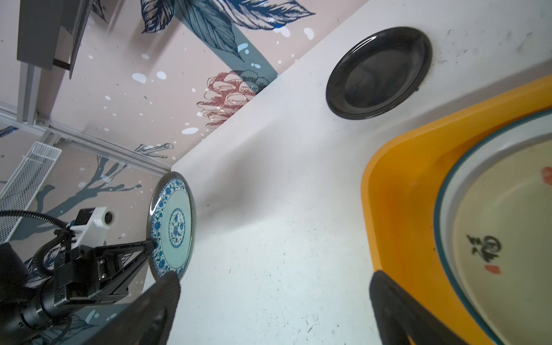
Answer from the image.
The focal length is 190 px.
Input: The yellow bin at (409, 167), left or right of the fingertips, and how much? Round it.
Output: right 15 cm
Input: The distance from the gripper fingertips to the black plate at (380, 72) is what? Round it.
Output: roughly 33 cm
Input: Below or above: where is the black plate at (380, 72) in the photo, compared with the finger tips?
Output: above
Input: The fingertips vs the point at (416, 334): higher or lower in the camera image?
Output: higher
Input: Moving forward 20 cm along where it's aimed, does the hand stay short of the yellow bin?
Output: no
